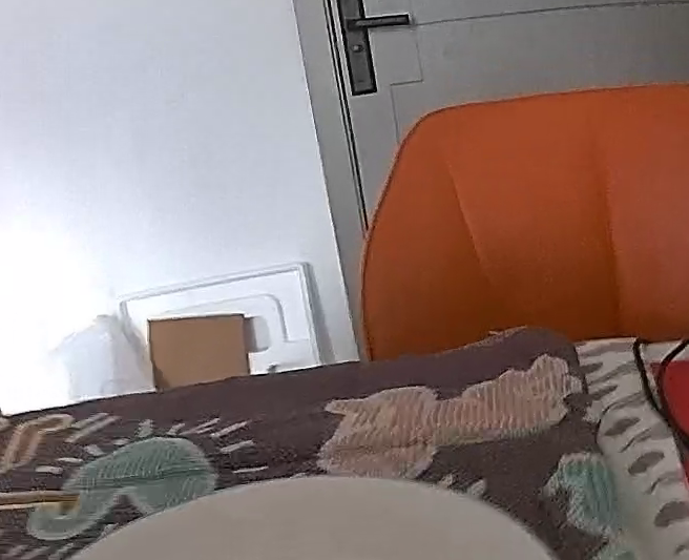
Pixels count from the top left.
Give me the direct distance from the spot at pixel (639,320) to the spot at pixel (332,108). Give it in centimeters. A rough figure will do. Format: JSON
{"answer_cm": 106}
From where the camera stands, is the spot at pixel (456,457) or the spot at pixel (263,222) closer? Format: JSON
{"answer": "spot at pixel (456,457)"}
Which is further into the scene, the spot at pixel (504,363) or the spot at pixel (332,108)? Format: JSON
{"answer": "spot at pixel (332,108)"}
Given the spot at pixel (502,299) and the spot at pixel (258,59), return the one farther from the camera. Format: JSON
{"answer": "spot at pixel (258,59)"}
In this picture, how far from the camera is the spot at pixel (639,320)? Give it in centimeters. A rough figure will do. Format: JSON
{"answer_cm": 72}
